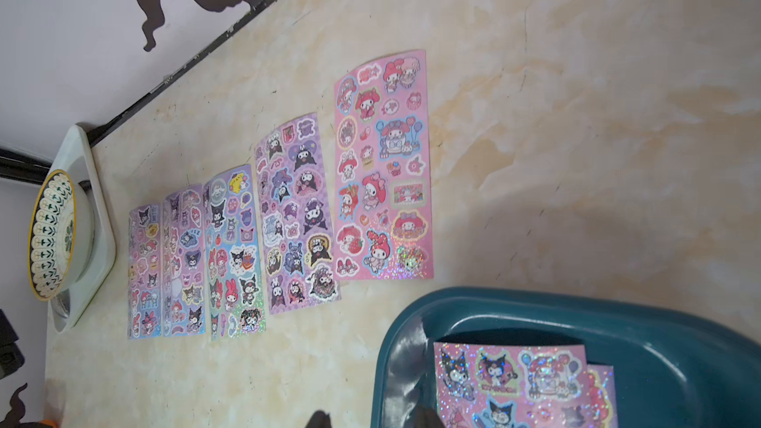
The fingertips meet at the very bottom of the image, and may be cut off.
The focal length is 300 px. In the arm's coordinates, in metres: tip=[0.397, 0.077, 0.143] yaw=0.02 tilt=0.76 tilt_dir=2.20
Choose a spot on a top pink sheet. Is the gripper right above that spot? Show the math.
Top pink sheet: pixel (384, 247)
Going straight down, the gripper lands at: (460, 361)
Offset right in the picture ≈ -0.058 m
Offset up in the picture ≈ 0.076 m
Picture right, in the arm's axes = (cos(yaw), sin(yaw)) = (cos(0.02), sin(0.02)) = (1.000, 0.020)
Picture up, in the arm's axes = (-sin(yaw), cos(yaw)) = (-0.020, 1.000)
Move = offset right × picture right + offset up × picture up = -0.058 × (1.000, 0.020) + 0.076 × (-0.020, 1.000) = (-0.060, 0.075) m
New position = tip + move = (0.397, 0.077) + (-0.060, 0.075) = (0.337, 0.152) m
Distance to move = √((-0.060)² + 0.075²) = 0.096 m
Lined up (within 0.02 m)? 0.096 ≥ 0.02, so no
